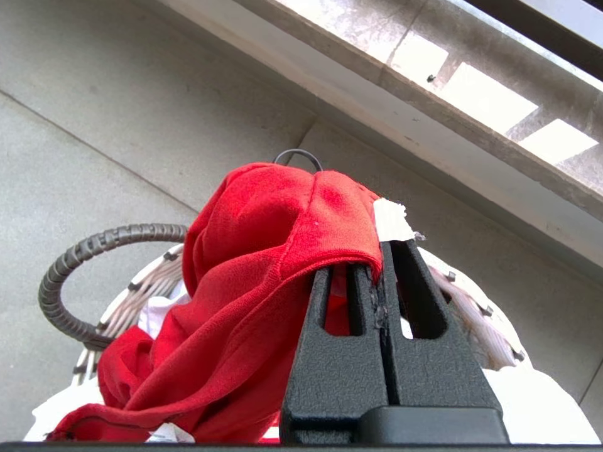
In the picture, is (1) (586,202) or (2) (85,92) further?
(2) (85,92)

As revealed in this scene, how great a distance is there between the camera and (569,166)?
371mm

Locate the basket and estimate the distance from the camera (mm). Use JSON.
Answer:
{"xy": [90, 247], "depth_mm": 270}

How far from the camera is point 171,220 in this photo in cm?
67.3

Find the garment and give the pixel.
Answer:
[253,251]

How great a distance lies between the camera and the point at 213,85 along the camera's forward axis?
0.690 meters

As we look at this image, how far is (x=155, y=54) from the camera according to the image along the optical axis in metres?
0.696

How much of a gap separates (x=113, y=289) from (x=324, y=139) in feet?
1.368

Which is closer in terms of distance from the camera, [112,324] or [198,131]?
[112,324]

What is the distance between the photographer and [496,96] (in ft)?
1.248

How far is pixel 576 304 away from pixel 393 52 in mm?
518

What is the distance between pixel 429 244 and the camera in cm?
64.7

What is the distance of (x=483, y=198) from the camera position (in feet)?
1.901

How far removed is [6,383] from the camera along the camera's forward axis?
67.5cm

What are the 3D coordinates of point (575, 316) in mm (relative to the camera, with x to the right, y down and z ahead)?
(441, 146, 621)

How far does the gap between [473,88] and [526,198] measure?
195 mm

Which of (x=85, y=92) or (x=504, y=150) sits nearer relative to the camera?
(x=504, y=150)

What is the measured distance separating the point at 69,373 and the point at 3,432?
0.133m

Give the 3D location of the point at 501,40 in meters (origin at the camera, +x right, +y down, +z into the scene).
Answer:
(0.195, -0.181, 0.381)
